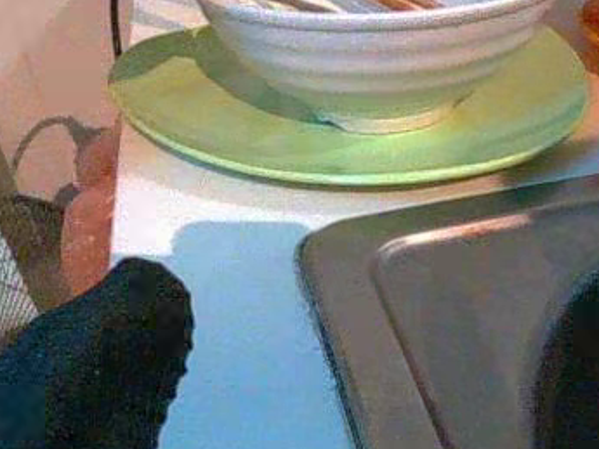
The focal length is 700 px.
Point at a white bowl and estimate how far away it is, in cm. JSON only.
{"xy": [372, 71], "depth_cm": 24.4}
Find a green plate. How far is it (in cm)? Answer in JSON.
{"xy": [179, 85], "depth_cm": 33.6}
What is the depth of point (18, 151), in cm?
94.9
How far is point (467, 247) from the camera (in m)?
0.235
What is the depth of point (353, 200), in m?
0.262
